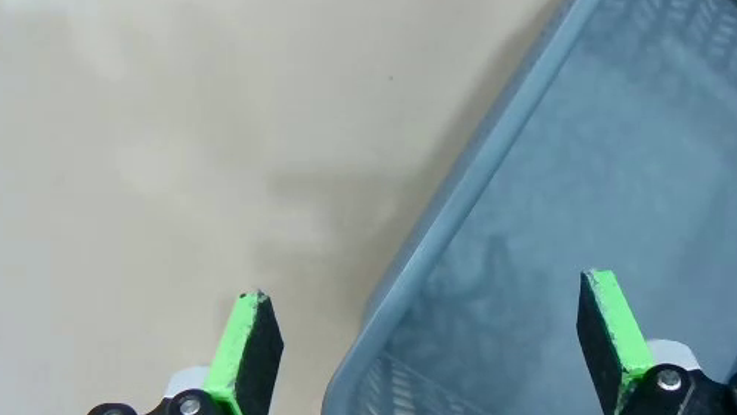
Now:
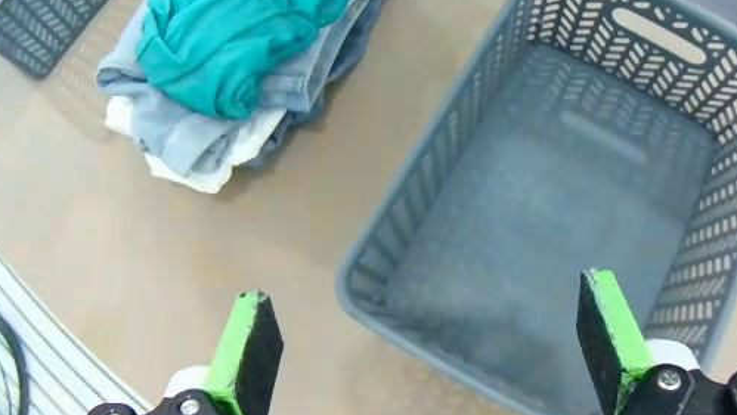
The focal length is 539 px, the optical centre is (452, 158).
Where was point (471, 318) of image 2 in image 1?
[510, 354]
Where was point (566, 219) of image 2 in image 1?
[660, 204]
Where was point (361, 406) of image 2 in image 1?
out of view
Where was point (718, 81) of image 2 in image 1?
out of view
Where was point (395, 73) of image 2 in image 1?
out of view
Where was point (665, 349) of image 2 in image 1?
on the gripper
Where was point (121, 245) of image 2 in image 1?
out of view
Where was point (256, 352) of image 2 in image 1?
on the gripper
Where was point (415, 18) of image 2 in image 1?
out of view
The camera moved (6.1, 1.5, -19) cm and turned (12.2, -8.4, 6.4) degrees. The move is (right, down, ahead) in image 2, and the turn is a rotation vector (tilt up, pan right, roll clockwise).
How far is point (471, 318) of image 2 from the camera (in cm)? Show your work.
Match in image 1: (510, 354)
Lens distortion: too large to triangulate
Depth: about 40.6 cm
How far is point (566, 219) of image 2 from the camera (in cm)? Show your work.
Match in image 1: (660, 204)
Lens distortion: too large to triangulate
Depth: about 43.4 cm
